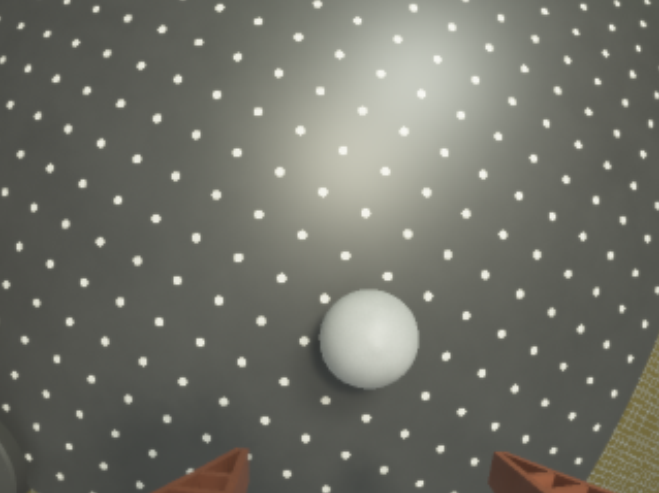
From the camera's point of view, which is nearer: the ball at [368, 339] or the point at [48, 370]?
ball at [368, 339]

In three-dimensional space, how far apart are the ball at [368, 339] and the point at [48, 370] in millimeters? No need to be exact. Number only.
223

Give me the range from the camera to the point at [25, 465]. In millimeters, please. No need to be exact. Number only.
270

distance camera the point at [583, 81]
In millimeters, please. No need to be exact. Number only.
301

